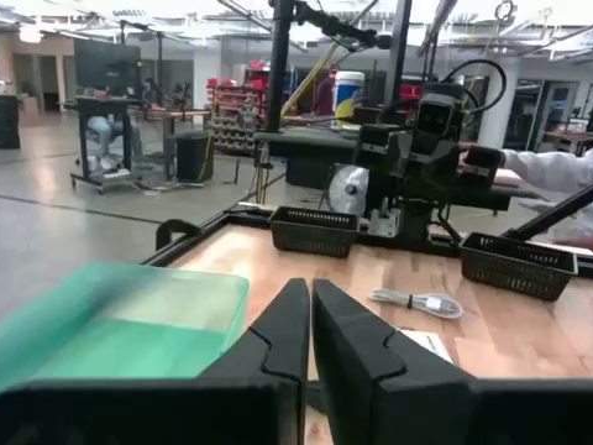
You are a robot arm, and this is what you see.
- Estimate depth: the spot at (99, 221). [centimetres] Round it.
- 250 centimetres
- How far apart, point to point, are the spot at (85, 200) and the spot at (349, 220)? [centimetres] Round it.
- 269 centimetres
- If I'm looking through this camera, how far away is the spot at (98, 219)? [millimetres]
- 2520 millimetres
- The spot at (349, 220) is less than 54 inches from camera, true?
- yes
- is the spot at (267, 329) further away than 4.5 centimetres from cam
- yes
